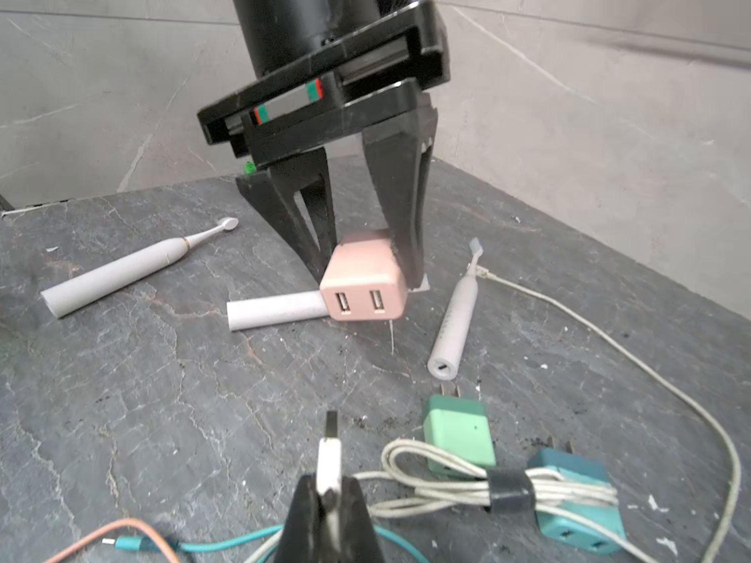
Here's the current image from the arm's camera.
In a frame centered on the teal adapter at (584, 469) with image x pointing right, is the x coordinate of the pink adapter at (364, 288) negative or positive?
negative
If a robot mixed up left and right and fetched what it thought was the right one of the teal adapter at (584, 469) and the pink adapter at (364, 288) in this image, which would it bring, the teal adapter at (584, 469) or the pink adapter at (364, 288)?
the pink adapter
